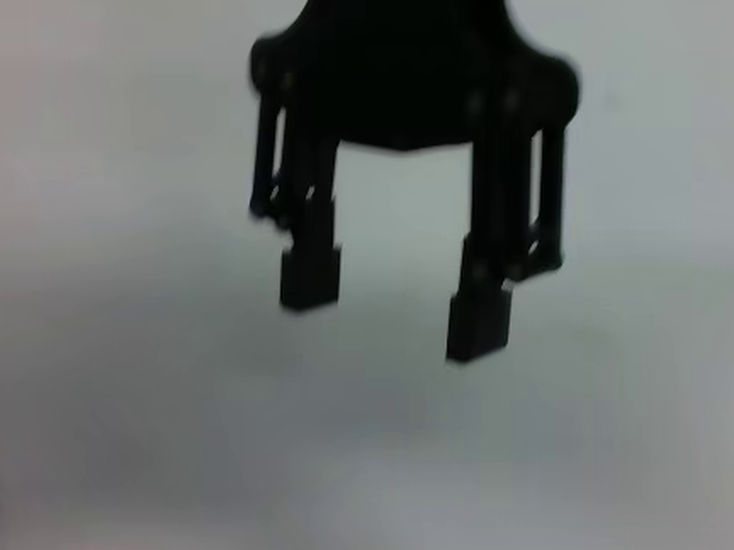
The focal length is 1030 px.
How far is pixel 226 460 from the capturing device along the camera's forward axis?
1.074ft

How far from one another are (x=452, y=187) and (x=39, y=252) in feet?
0.50

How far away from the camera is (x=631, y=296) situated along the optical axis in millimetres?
369

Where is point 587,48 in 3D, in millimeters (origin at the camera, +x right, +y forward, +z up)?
(92, 437, 95)

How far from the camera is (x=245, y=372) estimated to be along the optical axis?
1.133ft

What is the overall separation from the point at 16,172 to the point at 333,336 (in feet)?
0.45

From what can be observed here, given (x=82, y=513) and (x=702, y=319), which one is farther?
(x=702, y=319)

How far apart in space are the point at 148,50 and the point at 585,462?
0.789 feet

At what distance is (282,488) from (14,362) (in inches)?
3.94

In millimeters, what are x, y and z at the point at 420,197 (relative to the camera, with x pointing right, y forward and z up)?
(20, 389, 29)

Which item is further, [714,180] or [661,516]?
[714,180]

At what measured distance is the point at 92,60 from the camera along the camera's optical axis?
0.42 meters

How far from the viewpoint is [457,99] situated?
21.2cm

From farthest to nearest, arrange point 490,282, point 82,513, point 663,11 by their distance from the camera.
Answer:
1. point 663,11
2. point 82,513
3. point 490,282

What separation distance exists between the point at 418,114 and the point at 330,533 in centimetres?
15.1

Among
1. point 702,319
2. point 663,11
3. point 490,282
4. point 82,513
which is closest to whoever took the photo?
point 490,282

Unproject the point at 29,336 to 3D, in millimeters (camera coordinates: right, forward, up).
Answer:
(-114, 349, -21)

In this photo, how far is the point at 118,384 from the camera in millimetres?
341

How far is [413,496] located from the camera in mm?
324

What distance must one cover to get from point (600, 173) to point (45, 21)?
237mm

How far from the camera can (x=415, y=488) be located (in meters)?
0.33

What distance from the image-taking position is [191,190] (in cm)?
38.7
